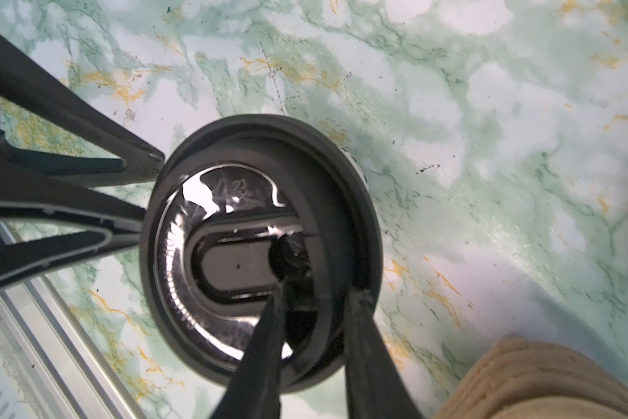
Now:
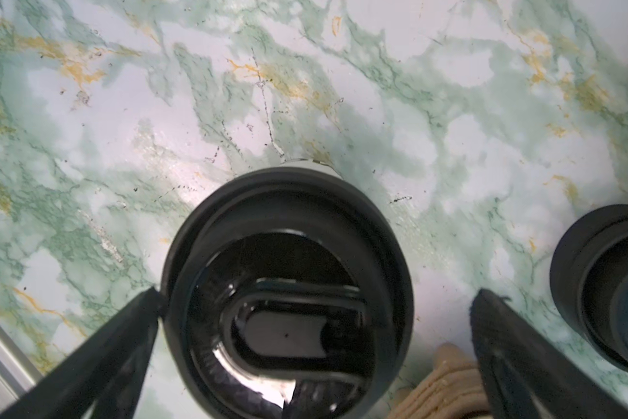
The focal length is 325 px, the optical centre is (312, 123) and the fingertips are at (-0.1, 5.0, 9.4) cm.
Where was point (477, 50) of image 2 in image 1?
out of view
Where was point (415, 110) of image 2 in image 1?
[428, 70]
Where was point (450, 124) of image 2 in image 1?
[471, 78]
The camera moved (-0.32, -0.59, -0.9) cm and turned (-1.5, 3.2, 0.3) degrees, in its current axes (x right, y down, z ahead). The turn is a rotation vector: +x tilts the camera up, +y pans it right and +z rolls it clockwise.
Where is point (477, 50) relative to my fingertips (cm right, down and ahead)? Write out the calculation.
Same point in image 1: out of view, so can't triangulate
Estimated depth ~ 19.7 cm
Right of the camera ~ 9.9 cm
Down from the camera ~ -4.1 cm
From the fingertips = (right, down, depth) - fingertips = (9.9, -4.1, 19.7) - (-0.1, 5.0, 9.4) = (10.0, -9.1, 10.3) cm
Would the fingertips close on that exact spot? no
